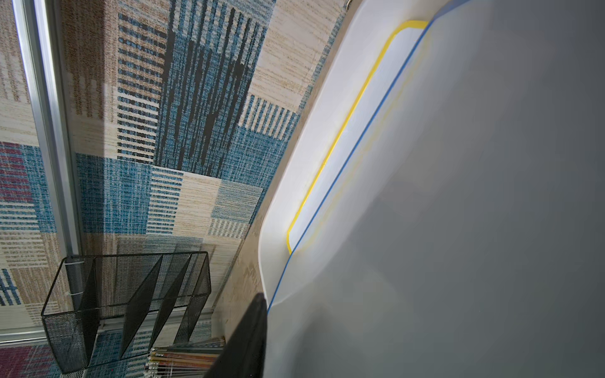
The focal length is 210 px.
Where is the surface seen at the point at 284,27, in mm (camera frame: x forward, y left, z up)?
(376, 26, 263)

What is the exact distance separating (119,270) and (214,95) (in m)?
0.57

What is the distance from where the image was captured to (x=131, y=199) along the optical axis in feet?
1.63

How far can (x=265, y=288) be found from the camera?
0.29m

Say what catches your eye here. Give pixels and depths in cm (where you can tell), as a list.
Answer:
- yellow-edged whiteboard (356, 108): 26.0 cm
- blue-edged whiteboard (474, 196)

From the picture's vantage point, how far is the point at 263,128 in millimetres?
481

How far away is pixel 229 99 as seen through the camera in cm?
42.6

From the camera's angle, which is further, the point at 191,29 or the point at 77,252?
the point at 77,252

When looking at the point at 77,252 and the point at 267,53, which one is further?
the point at 77,252

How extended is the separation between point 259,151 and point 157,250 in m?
0.42

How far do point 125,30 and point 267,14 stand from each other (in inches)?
8.67

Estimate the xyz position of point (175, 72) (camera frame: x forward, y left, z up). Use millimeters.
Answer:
(374, 219, 188)

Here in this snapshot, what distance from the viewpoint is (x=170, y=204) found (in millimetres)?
535

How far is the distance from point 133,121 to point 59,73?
0.12 meters

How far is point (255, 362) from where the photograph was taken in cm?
7.5

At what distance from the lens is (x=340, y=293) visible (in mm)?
242

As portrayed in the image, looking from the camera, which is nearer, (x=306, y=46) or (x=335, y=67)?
(x=335, y=67)

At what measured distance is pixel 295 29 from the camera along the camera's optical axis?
1.254 feet
